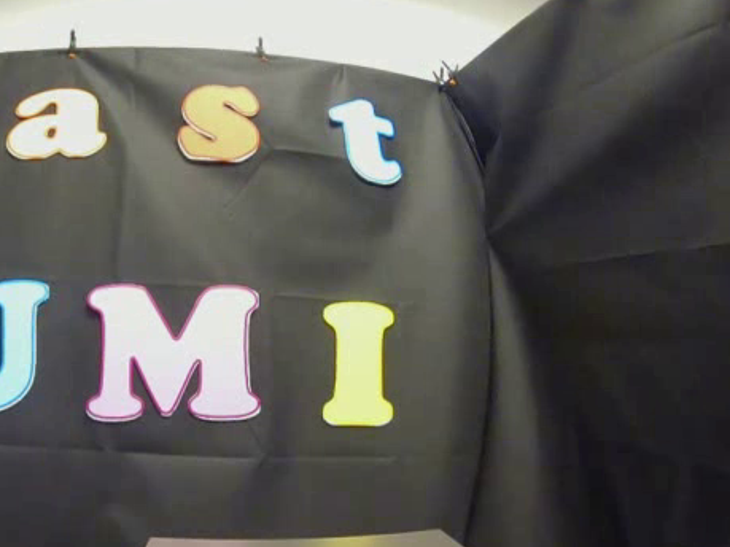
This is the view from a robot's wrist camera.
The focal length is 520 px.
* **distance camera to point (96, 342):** 907 mm
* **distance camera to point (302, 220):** 1178 mm
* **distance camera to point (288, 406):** 1023 mm
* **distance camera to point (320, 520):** 969 mm
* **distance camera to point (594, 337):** 952 mm
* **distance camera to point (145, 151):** 1093 mm
